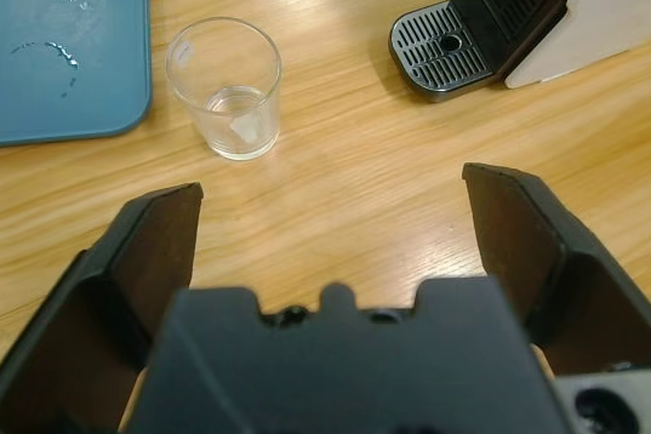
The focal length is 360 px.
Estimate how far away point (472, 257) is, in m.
0.30
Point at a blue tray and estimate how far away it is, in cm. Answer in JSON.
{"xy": [45, 61], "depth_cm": 30.1}
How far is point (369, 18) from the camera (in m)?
0.35
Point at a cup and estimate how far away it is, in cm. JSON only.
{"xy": [223, 63], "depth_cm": 30.5}
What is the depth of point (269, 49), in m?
0.25
